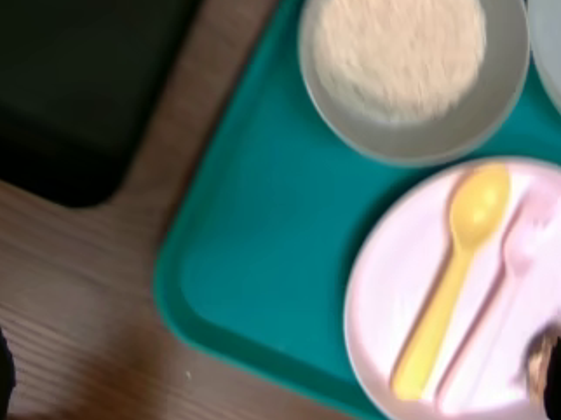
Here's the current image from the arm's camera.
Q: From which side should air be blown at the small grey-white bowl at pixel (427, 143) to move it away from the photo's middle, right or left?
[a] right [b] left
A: [b]
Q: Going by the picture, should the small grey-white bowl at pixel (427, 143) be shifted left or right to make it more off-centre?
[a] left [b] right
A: [b]
